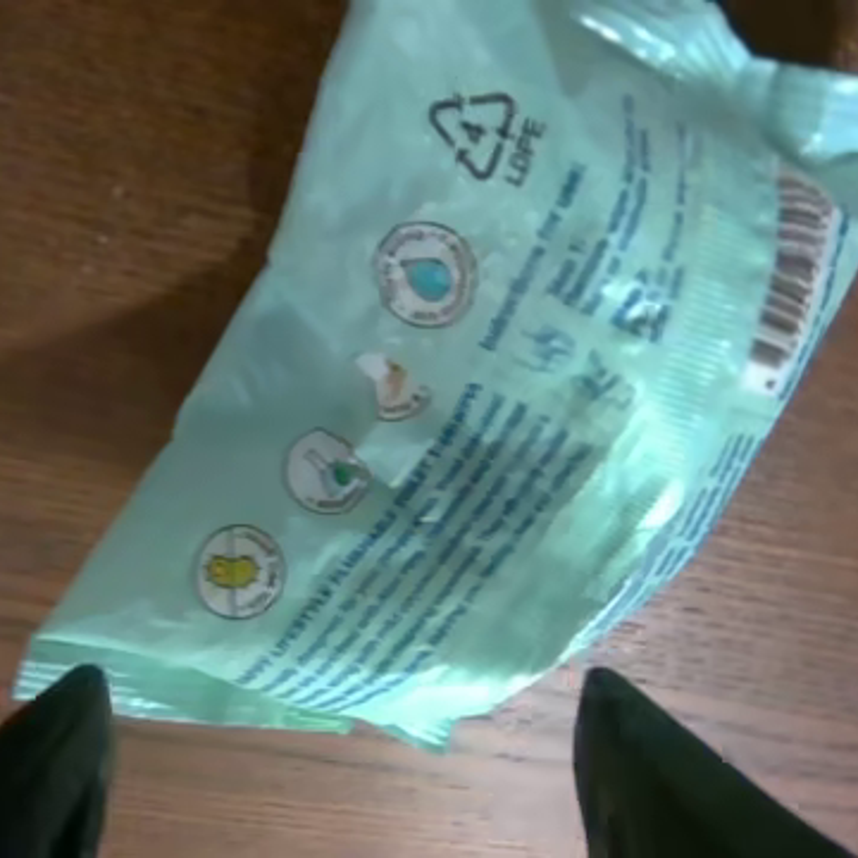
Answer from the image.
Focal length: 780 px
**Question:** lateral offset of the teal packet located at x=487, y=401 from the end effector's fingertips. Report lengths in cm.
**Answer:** 2.0 centimetres right

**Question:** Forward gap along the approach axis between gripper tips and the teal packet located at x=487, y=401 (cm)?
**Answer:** about 2.0 centimetres

